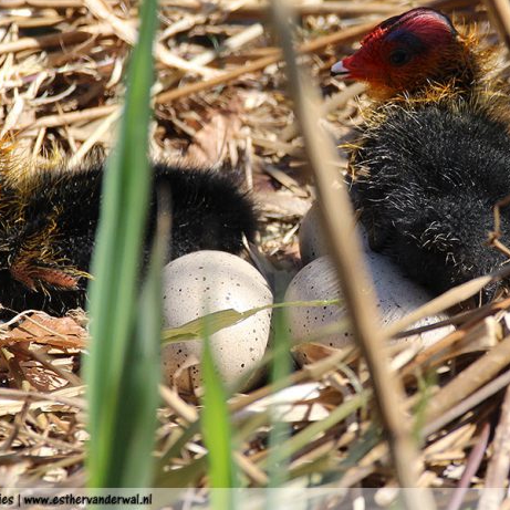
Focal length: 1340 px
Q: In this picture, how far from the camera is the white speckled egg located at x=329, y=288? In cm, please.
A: about 42.3 cm
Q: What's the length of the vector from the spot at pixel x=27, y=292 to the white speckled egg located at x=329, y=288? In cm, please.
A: about 12.0 cm
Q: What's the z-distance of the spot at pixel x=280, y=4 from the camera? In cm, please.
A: about 27.4 cm
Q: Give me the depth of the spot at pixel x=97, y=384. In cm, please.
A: about 29.8 cm
